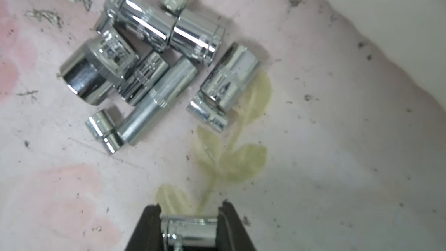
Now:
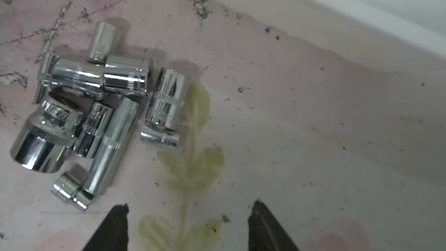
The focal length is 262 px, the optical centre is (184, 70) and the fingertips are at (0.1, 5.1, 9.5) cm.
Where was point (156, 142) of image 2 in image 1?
[203, 116]
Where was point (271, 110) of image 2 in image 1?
[334, 132]
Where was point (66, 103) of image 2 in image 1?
[126, 41]
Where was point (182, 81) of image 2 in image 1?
[253, 64]
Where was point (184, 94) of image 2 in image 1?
[250, 79]
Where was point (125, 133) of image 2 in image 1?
[174, 94]
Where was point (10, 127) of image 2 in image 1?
[62, 44]
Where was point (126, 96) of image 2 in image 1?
[187, 57]
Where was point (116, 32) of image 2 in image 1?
out of view
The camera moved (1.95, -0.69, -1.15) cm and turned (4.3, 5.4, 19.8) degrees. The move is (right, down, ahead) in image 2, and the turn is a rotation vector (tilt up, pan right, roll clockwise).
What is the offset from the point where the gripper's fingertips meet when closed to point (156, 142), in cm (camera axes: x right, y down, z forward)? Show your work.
Same point in image 1: (203, 116)
Lens distortion: small
Without the rotation = (203, 116) rotated by (-4.3, -5.4, -19.8) degrees = (197, 131)
Disparity in x = 197 − 156 = 41 px
Pixels from centre = 197 − 184 = 13 px
Depth = (focal length × move right − pixels from centre × move ahead) ÷ disparity = (262 × 1.95 − 13 × (-1.15)) ÷ 41 = (510.9 − (-14.95)) ÷ 41 = 525.85 ÷ 41 = 12.8 cm
Right of the camera ≈ -1.4 cm
Down from the camera ≈ 3.3 cm
From the fingertips = (right, down, depth) − fingertips = (-1.4, 3.3, 12.8) − (0.1, 5.1, 9.5) = (-1.5, -1.8, 3.3) cm
Is that point where the fingertips would close? no
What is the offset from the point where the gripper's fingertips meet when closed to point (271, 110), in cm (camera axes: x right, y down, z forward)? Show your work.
Same point in image 1: (334, 132)
Lens distortion: small
Without the rotation = (334, 132) rotated by (-4.3, -5.4, -19.8) degrees = (320, 100)
Disparity in x = 320 − 271 = 49 px
Pixels from centre = 320 − 184 = 136 px
Depth = (focal length × move right − pixels from centre × move ahead) ÷ disparity = (262 × 1.95 − 136 × (-1.15)) ÷ 49 = (510.9 − (-156.4)) ÷ 49 = 667.3 ÷ 49 = 13.6 cm
Right of the camera = (x − centre x) × depth ÷ focal length = (271 − 184) × 13.6 ÷ 262 = 4.5 cm
Down from the camera = (y − centre y) × depth ÷ focal length = (110 − 70) × 13.6 ÷ 262 = 2.1 cm
From the fingertips = (right, down, depth) − fingertips = (4.5, 2.1, 13.6) − (0.1, 5.1, 9.5) = (4.4, -3.0, 4.1) cm
Is that point where the fingertips would close? no
